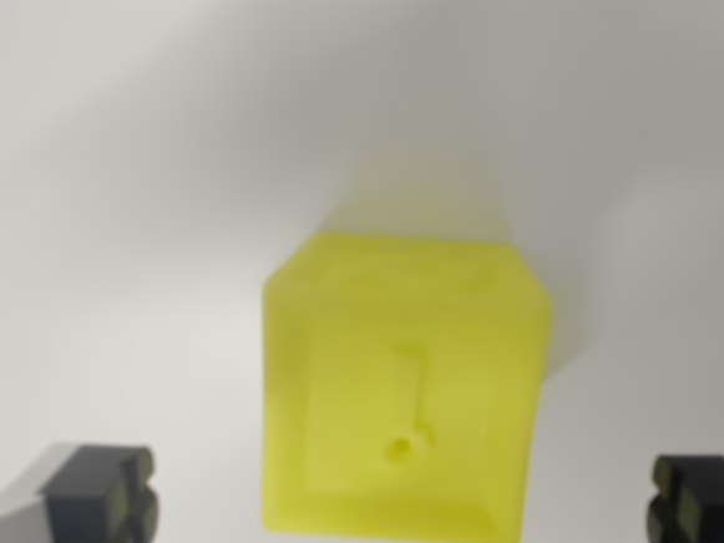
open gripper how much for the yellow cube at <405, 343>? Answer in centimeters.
about 5.2 centimeters
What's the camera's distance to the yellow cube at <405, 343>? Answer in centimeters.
about 12.0 centimeters
